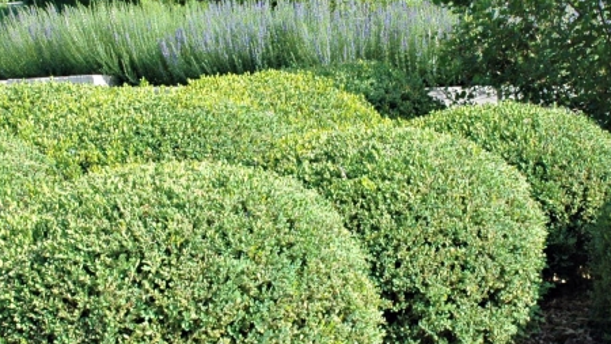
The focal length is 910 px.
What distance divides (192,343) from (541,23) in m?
3.99

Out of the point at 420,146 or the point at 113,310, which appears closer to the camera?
the point at 113,310

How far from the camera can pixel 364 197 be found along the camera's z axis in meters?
3.66

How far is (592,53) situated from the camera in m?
5.63

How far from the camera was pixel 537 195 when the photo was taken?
4.50 metres

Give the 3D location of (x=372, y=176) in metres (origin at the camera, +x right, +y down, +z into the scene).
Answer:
(0.28, 0.02, 3.75)

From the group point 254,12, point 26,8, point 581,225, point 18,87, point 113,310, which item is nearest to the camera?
point 113,310

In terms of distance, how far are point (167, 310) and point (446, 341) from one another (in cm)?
126

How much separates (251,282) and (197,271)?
0.60 feet

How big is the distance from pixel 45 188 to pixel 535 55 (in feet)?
11.9

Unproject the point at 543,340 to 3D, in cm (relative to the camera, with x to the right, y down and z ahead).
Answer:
(110, 78, 419)

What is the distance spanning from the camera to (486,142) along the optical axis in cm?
467

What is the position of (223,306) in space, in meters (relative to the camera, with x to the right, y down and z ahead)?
(-0.26, 0.42, 2.88)

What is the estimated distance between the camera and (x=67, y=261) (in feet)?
9.38

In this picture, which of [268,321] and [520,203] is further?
[520,203]

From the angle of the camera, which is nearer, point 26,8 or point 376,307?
point 376,307

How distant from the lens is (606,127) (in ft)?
18.8

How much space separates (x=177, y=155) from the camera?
4.57 meters

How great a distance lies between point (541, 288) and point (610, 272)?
34 centimetres

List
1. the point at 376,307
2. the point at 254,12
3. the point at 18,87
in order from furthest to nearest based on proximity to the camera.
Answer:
the point at 254,12 → the point at 18,87 → the point at 376,307

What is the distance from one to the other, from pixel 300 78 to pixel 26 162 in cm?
250

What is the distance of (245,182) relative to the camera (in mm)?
3212

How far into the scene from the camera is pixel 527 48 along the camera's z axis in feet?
20.3
